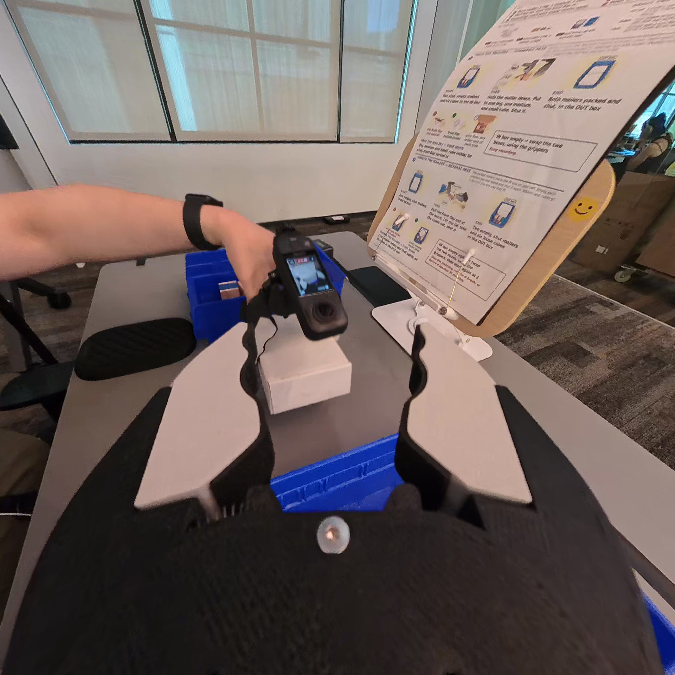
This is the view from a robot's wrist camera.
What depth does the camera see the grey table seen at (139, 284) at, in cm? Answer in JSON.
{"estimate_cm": 68.9}
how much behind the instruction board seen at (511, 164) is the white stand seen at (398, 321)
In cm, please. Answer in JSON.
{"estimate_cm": 26.0}
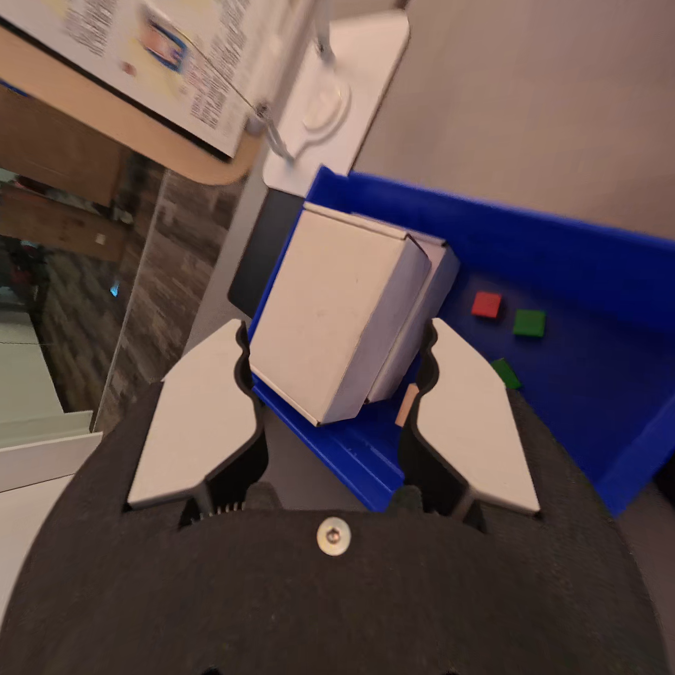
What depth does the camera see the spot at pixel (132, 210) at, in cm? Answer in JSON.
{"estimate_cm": 256.2}
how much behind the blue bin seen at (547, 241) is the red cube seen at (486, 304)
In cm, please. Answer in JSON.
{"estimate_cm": 6.8}
